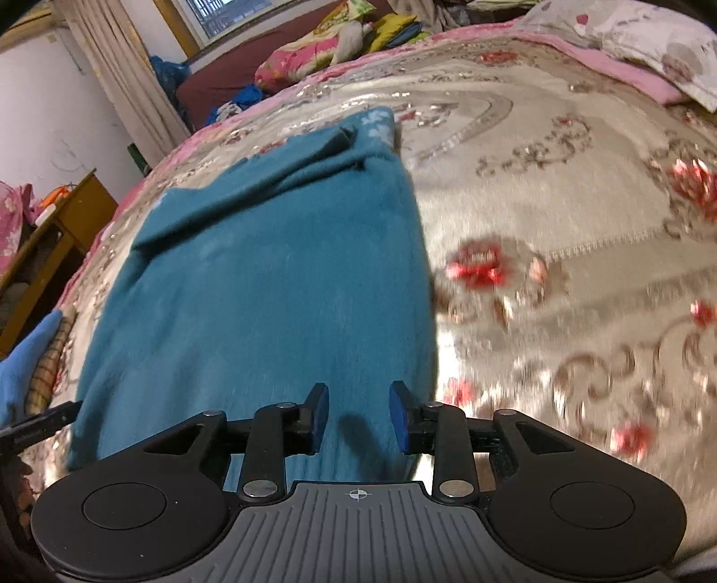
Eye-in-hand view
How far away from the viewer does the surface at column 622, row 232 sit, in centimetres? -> 19.8 cm.
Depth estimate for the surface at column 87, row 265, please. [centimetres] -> 75.2 cm.
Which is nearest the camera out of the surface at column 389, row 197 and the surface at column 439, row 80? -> The surface at column 389, row 197.
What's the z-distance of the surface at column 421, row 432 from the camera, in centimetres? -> 8.8 cm.
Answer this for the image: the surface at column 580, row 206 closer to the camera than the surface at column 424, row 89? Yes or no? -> Yes.
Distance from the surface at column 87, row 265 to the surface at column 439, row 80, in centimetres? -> 105.4 cm.
